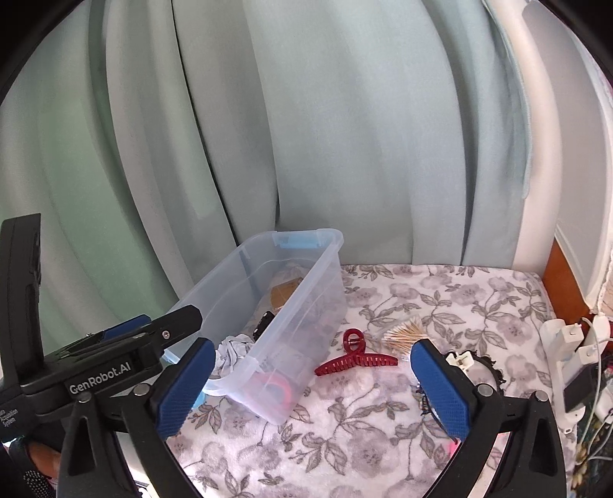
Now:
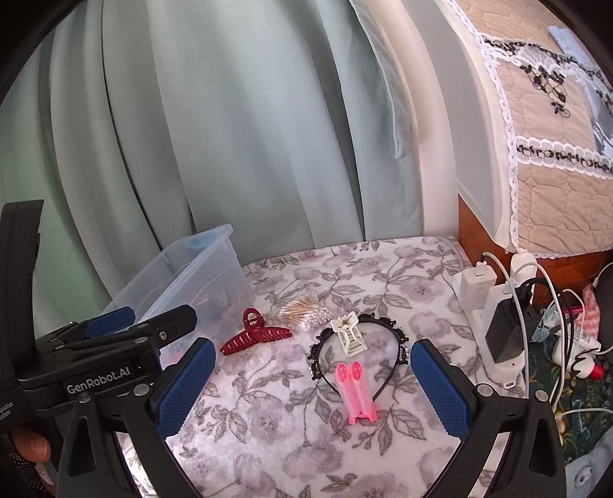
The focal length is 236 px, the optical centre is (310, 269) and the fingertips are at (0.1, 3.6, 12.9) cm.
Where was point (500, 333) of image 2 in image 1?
[579, 390]
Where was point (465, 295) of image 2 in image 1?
[558, 349]
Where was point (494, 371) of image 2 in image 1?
[562, 419]
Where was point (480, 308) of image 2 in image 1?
[563, 360]
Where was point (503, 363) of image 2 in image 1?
[570, 413]
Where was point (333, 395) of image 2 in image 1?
[438, 431]
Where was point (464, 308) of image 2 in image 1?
[549, 357]
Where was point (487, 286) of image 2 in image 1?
[576, 345]
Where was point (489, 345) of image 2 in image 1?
[564, 396]
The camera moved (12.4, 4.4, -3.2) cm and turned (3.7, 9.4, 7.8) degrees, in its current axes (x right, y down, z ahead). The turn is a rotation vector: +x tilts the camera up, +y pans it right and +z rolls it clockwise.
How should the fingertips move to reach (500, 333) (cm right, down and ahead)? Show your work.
In image 1: (579, 390)
Lens distortion: too large to triangulate
Depth: about 17.4 cm
Right of the camera: about 19.2 cm
Down from the camera: about 6.5 cm
Offset = (right, down, depth) - fingertips = (19.2, 6.5, 17.4) - (0.1, 3.6, 12.9) = (19.1, 2.9, 4.5) cm
Would closing now pinch that exact spot? no
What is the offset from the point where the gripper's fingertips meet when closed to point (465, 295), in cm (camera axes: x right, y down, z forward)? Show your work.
In image 1: (558, 349)
Lens distortion: too large to triangulate
Depth: about 24.6 cm
Right of the camera: about 19.2 cm
Down from the camera: about 3.1 cm
Offset = (right, down, depth) - fingertips = (19.2, 3.1, 24.6) - (0.1, 3.6, 12.9) = (19.1, -0.5, 11.7) cm
Would closing now pinch that exact spot? no
